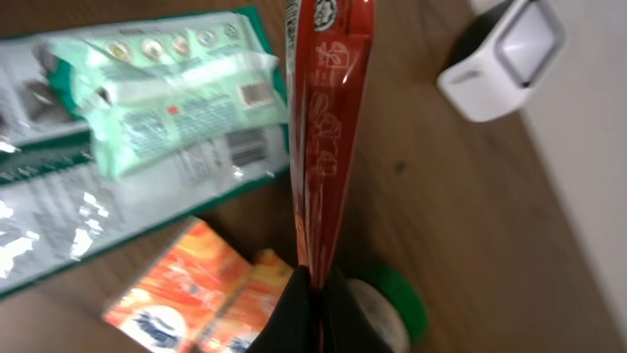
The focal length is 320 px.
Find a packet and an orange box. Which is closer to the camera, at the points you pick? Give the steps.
Packet: pixel (329, 24), depth ≈ 8.2 cm
Orange box: pixel (167, 308), depth ≈ 18.3 cm
Depths: 8.2 < 18.3
Closer to the camera: packet
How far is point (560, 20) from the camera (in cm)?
38.7
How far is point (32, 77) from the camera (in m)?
0.18
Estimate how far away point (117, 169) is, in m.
0.18
